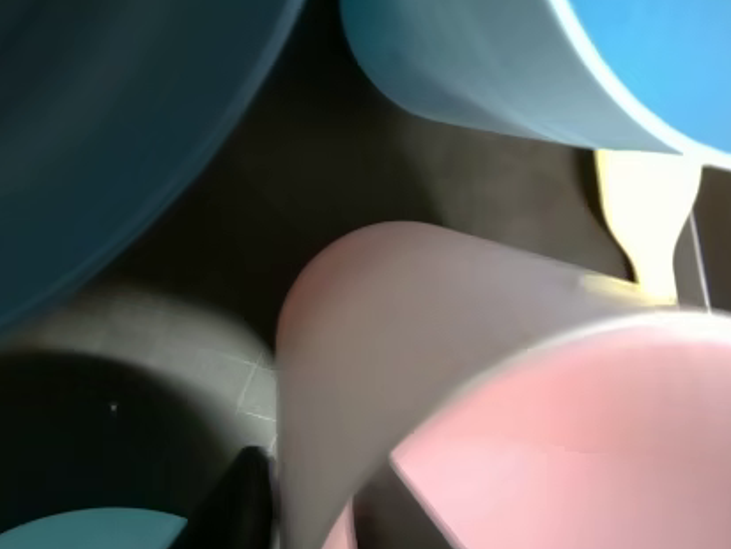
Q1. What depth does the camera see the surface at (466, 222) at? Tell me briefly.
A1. 15.5 cm, roughly.

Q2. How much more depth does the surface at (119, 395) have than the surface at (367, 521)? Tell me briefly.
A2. Around 6.0 cm, I think.

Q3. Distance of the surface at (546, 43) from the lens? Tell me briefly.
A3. About 6.4 cm from the camera.

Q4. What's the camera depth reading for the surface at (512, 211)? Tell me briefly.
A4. Maybe 15.9 cm.

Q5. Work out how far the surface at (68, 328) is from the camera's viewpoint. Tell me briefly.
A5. Looks like 12.5 cm.

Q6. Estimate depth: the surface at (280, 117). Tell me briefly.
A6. Somewhere near 13.3 cm.

